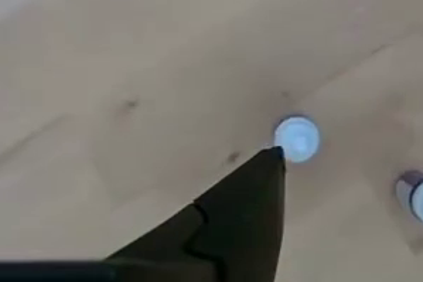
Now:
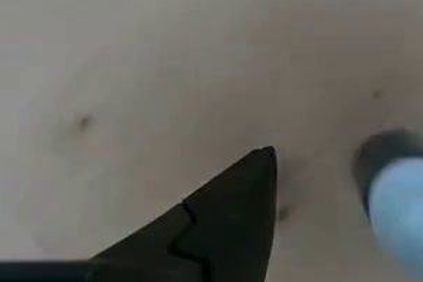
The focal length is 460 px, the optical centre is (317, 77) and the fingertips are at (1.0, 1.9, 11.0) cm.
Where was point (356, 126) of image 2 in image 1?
[275, 111]
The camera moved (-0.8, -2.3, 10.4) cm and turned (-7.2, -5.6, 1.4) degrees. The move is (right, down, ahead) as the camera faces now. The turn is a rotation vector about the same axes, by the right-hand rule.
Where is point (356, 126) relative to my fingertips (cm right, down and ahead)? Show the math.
Same point in image 1: (275, 111)
Lens distortion: small
Corrected for the turn = (275, 111) rotated by (7.2, 5.6, -1.4) degrees = (320, 54)
Shift in y = 54 − 126 = -72 px
Pixels from centre = 54 − 77 = -23 px
Depth = (focal length × move down − pixels from centre × move ahead) ÷ shift = (460 × (-2.3) − (-23) × 10.4) ÷ (-72) = (-1058 − (-239.2)) ÷ (-72) = -818.8 ÷ (-72) = 11.4 cm
Right of the camera = (x − centre x) × depth ÷ focal length = (356 − 317) × 11.4 ÷ 460 = 1.0 cm
Down from the camera = (y − centre y) × depth ÷ focal length = (126 − 77) × 11.4 ÷ 460 = 1.2 cm
Offset = (right, down, depth) − fingertips = (1.0, 1.2, 11.4) − (1.0, 1.9, 11.0) = (0.0, -0.7, 0.4) cm
Would the fingertips close on that exact spot? maybe
